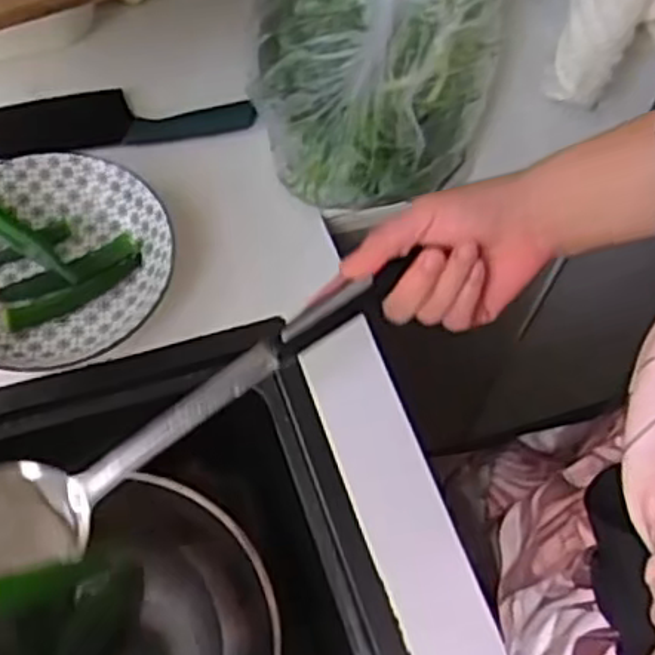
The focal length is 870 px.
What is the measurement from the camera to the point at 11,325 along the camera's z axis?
654mm

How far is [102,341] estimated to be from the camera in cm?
66.6

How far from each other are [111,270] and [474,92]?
353mm

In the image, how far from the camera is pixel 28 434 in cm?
66.0

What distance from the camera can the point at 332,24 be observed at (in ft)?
2.611

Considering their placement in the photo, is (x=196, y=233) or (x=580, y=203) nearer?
(x=580, y=203)

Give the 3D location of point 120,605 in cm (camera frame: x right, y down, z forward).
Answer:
(-18.3, 24.5, 75.3)

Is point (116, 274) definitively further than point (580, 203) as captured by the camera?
Yes

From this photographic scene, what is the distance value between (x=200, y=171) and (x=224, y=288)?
0.117 meters

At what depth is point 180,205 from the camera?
809 millimetres

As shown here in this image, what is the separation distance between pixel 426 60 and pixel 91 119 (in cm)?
31.0

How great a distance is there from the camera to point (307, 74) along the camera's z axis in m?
0.772

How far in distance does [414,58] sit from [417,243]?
10.16 inches

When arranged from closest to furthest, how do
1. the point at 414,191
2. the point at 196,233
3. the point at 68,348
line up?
1. the point at 68,348
2. the point at 414,191
3. the point at 196,233

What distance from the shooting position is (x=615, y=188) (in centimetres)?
52.9

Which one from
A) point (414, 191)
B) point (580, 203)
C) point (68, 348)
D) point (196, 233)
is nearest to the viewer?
point (580, 203)

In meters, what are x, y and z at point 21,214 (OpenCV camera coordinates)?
(-0.259, -0.096, 0.714)

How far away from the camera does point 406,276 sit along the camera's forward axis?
0.534m

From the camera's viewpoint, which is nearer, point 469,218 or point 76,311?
point 469,218

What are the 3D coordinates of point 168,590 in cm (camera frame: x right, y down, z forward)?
(-14.0, 23.0, 75.0)

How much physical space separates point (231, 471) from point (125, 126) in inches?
13.25

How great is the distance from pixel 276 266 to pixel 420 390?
0.656 metres

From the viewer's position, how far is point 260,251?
0.841 metres
